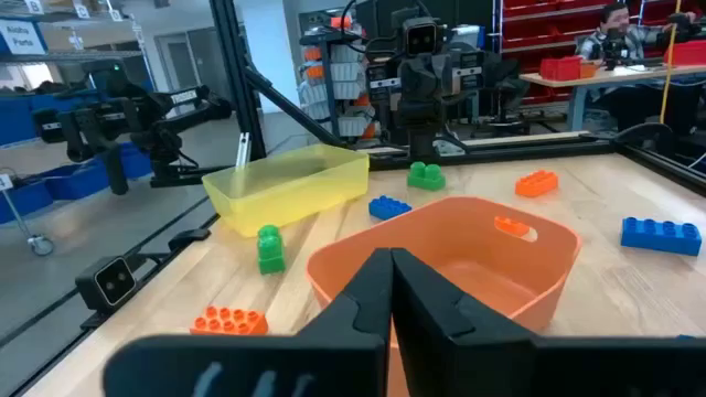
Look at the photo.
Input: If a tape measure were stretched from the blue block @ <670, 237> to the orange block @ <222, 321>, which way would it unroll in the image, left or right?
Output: left
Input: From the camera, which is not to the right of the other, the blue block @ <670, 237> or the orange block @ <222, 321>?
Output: the orange block
